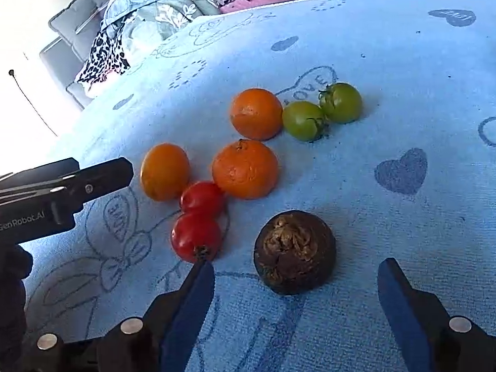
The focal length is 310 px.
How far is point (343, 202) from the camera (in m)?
0.172
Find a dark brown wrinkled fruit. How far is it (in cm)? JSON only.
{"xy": [295, 252], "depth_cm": 13.5}
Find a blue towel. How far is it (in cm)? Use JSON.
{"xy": [352, 343], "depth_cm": 12.0}
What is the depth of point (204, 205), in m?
0.178
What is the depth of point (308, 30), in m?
0.361
